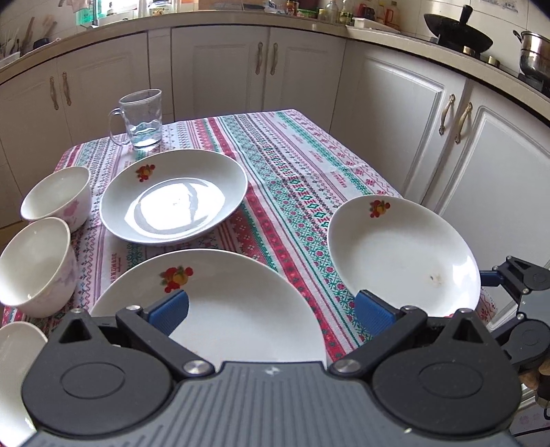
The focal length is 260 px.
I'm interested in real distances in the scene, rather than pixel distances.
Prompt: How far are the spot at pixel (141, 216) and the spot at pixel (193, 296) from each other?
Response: around 13.8cm

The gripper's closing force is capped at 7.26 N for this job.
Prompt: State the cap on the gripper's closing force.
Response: 7.26 N

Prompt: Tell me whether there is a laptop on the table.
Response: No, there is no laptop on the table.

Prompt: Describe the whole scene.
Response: A kitchen table with a striped, patterned cloth holds several white plates and bowls, along with a clear mug near the far edge. Behind it are pale cabinets under a counter, with dark cookware at the upper right. Black gripper parts with blue pads show at the bottom of the view.

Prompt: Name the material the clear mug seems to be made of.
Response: Clear glass

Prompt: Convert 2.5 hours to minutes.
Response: 2.5 hours is 150 minutes.

